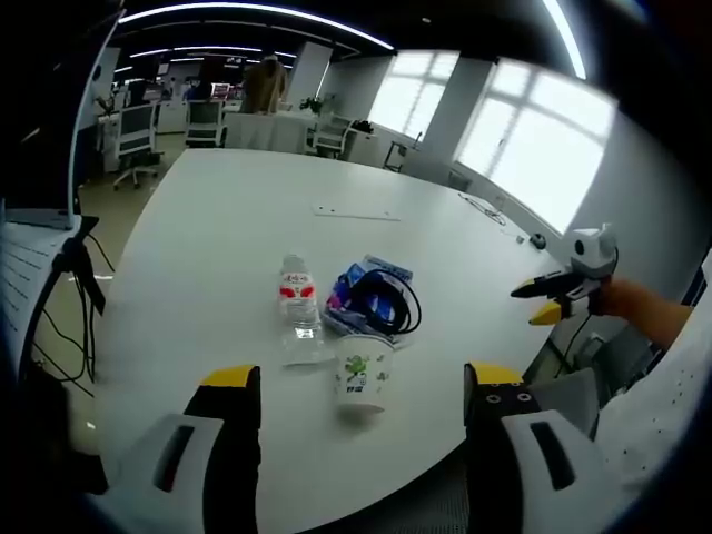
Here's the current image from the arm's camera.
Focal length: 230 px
Operator: how far away is the bottle from the camera in this shot
In inches, please. Round it.
Robot: 11in.
Operator: narrower than 3in, the bottle? Reply YES or NO.
Robot: YES.
